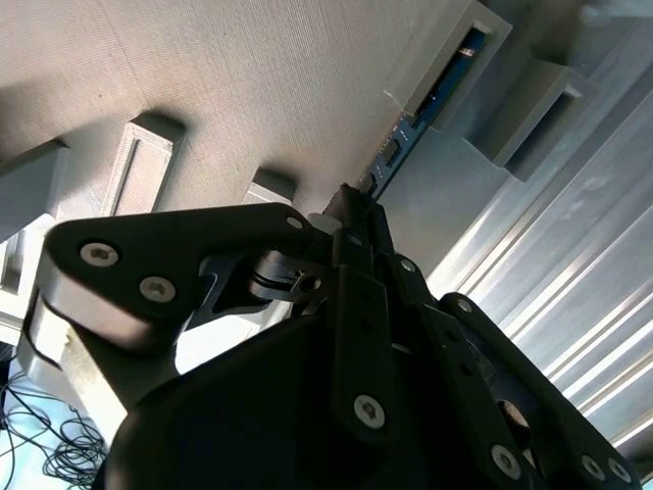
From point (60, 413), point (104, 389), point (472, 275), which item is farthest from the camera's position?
point (60, 413)

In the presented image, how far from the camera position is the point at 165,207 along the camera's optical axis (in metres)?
0.169

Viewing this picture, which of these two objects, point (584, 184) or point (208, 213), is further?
point (584, 184)

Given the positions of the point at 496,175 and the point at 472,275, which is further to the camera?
the point at 472,275

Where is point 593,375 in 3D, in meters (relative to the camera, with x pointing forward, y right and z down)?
(0.227, 0.152, 0.076)

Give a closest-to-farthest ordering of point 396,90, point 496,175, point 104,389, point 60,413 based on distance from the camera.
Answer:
1. point 104,389
2. point 396,90
3. point 496,175
4. point 60,413

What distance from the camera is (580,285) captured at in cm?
19.6

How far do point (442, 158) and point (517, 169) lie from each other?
0.101ft

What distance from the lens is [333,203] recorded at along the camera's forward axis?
0.155 meters

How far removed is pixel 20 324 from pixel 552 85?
0.264 meters

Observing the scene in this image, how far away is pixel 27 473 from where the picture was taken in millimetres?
1511

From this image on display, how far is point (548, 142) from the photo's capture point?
13.0 centimetres

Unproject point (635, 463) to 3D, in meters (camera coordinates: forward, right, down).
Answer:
(0.261, 0.202, 0.145)

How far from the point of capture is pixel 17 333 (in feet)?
0.701

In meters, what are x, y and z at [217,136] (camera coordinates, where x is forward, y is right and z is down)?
(0.153, -0.041, -0.040)

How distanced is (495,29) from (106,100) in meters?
0.133

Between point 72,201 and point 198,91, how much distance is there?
0.075 m

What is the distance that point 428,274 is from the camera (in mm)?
188

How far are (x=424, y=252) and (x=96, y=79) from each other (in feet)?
0.481

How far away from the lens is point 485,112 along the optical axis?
0.487 ft

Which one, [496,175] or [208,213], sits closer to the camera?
[208,213]

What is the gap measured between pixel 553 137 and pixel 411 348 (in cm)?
8.6

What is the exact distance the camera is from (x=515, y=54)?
0.459 feet
